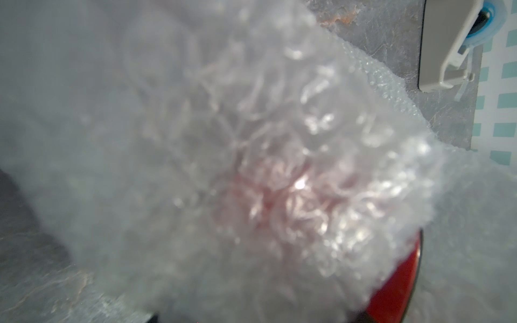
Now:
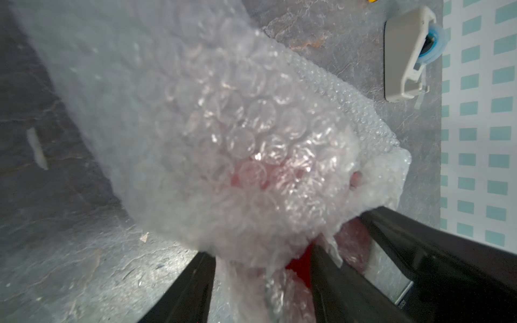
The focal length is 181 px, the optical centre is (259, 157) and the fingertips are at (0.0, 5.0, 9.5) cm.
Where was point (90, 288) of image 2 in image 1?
[76, 311]
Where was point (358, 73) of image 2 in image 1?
[391, 57]
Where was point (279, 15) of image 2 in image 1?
out of view
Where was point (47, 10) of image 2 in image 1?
out of view
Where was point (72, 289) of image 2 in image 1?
[54, 313]
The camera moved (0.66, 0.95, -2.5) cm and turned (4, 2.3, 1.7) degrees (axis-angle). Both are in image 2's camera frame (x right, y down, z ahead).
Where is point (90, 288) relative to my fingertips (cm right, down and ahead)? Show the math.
Same point in image 1: (76, 311)
Lens distortion: small
With the camera's turn undone = (76, 311) rotated by (-4, -2.3, -1.7) degrees = (53, 348)
Parallax in y = 348 - 288 = 60 px
Pixels from centre = 348 - 157 = 191 px
Depth = (focal length * move down - pixels from centre * move ahead) / parallax = (181 * 0.95 - 191 * (-2.5)) / 60 = (171.95 - (-477.5)) / 60 = 649.45 / 60 = 10.8 cm
Right of the camera ~ -10.2 cm
Down from the camera ~ 7.4 cm
From the fingertips = (right, down, depth) - fingertips = (-10.2, 7.4, 10.8) - (0.0, 5.0, 9.5) = (-10.2, 2.4, 1.3) cm
Between the fingers? no
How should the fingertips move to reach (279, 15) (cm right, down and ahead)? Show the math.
Same point in image 1: out of view, so can't triangulate
Depth ~ 17.1 cm
Right of the camera ~ 1.9 cm
Down from the camera ~ -12.6 cm
From the fingertips = (right, down, depth) - fingertips = (1.9, -12.6, 17.1) - (0.0, 5.0, 9.5) = (1.9, -17.6, 7.6) cm
Between the fingers? no
